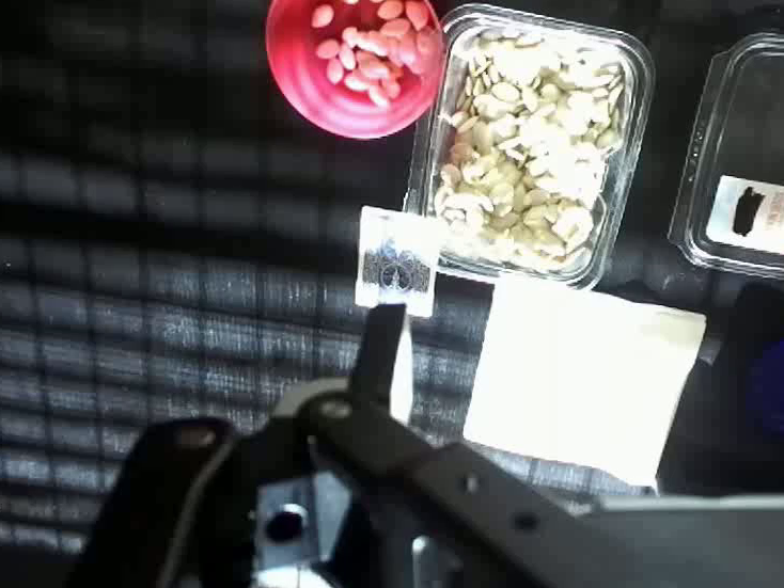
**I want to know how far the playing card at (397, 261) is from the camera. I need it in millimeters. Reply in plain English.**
In camera coordinates, the playing card at (397, 261) has a depth of 636 millimeters.

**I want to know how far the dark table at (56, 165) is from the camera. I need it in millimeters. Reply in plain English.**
In camera coordinates, the dark table at (56, 165) has a depth of 643 millimeters.

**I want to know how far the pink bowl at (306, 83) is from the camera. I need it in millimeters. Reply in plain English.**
In camera coordinates, the pink bowl at (306, 83) has a depth of 564 millimeters.

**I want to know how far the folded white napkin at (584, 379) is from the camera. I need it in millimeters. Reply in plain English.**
In camera coordinates, the folded white napkin at (584, 379) has a depth of 655 millimeters.

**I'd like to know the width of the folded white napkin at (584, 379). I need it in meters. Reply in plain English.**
The folded white napkin at (584, 379) has a width of 0.168 meters.

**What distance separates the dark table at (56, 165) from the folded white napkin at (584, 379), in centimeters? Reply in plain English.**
The dark table at (56, 165) and the folded white napkin at (584, 379) are 47.0 centimeters apart.

